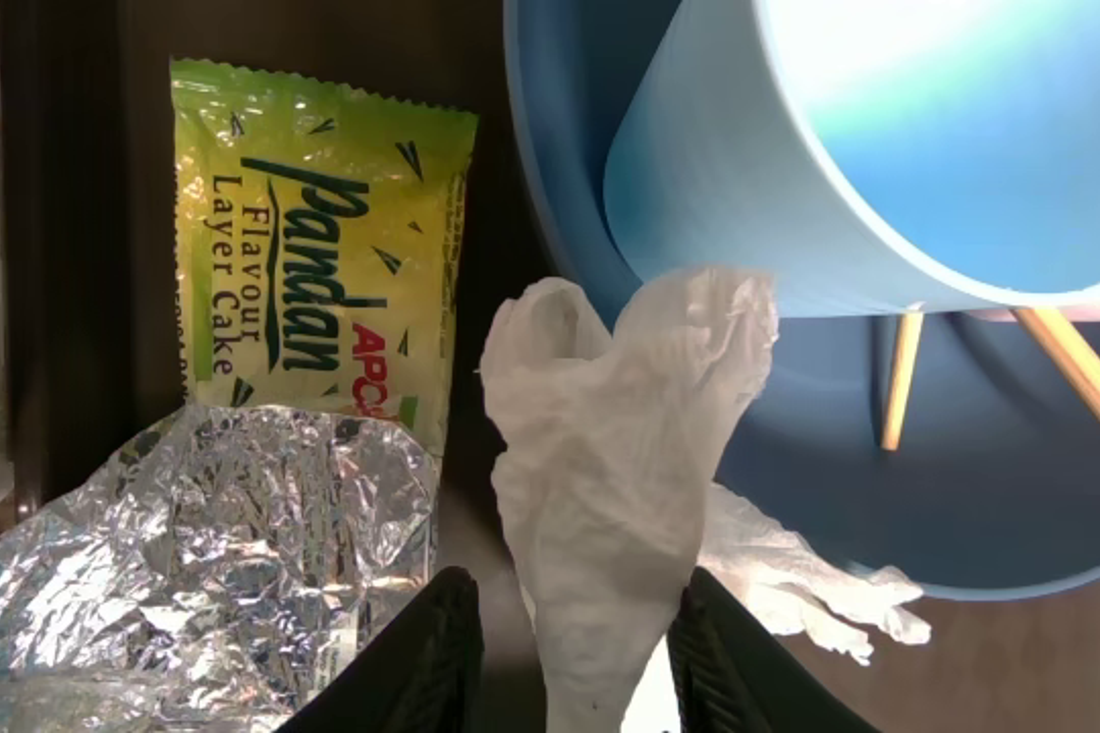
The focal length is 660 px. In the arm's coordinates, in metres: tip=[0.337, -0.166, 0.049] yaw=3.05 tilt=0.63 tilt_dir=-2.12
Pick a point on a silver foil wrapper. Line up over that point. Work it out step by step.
Silver foil wrapper: pixel (176, 603)
Spot straight below the gripper: (560, 600)
Error right in the picture ≈ -0.059 m
Error up in the picture ≈ -0.009 m
Picture right, in the arm's axes = (cos(yaw), sin(yaw)) = (cos(3.05), sin(3.05)) = (-0.996, 0.091)
Picture up, in the arm's axes = (-sin(yaw), cos(yaw)) = (-0.091, -0.996)
Move = error right × picture right + error up × picture up = -0.059 × (-0.996, 0.091) + (-0.009) × (-0.091, -0.996) = (0.060, 0.004) m
Goal = tip + move = (0.337, -0.166) + (0.060, 0.004) = (0.397, -0.162) m
Length of the move = √(0.060² + 0.004²) = 0.060 m
Lined up to begin with (within 0.02 m)? 0.060 ≥ 0.02, so no
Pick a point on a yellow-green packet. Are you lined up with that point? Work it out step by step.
Yellow-green packet: pixel (320, 163)
Spot straight below the gripper: (560, 600)
Error right in the picture ≈ -0.038 m
Error up in the picture ≈ 0.076 m
Picture right, in the arm's axes = (cos(yaw), sin(yaw)) = (cos(3.05), sin(3.05)) = (-0.996, 0.091)
Picture up, in the arm's axes = (-sin(yaw), cos(yaw)) = (-0.091, -0.996)
Move = error right × picture right + error up × picture up = -0.038 × (-0.996, 0.091) + 0.076 × (-0.091, -0.996) = (0.031, -0.079) m
Goal = tip + move = (0.337, -0.166) + (0.031, -0.079) = (0.368, -0.245) m
Length of the move = √(0.031² + (-0.079)²) = 0.085 m
Lined up (within 0.02 m)? 0.085 ≥ 0.02, so no
